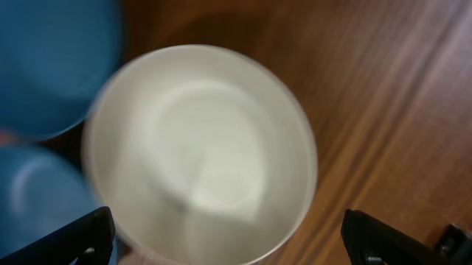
- the light blue bowl at x=61, y=33 sideways correction: Left 7.2 inches.
- measured depth of the light blue bowl at x=61, y=33: 9.9 inches.
- wrist cam up-down from the tool axis to the light blue bowl at x=61, y=33: Up 2.4 inches.
